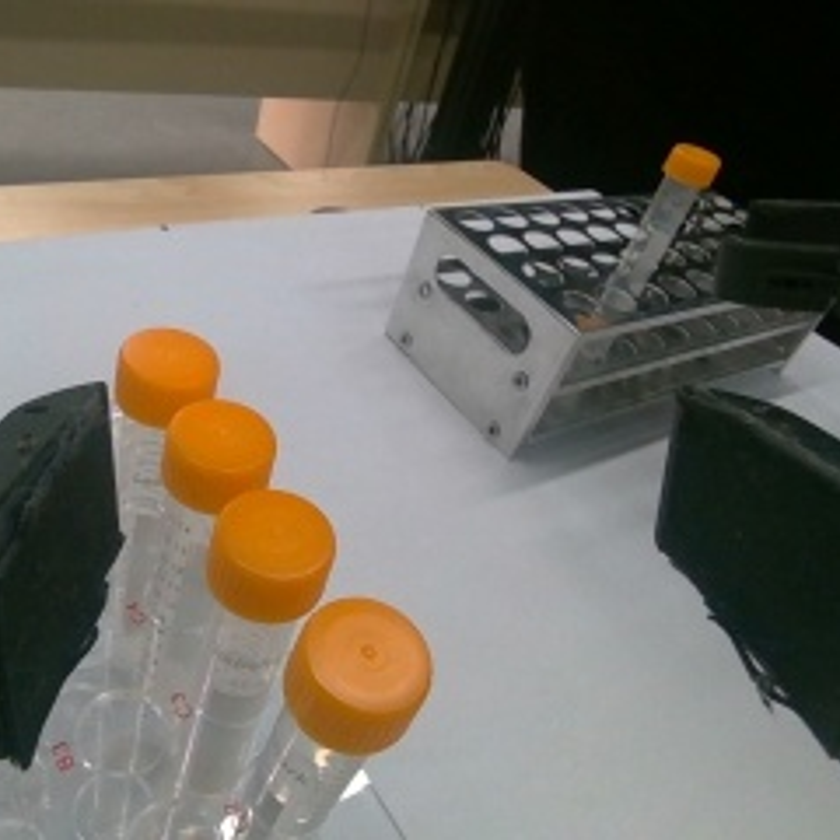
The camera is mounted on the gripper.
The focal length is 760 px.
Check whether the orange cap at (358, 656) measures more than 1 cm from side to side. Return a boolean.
True

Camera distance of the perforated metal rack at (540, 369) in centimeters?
Around 32.2 cm.

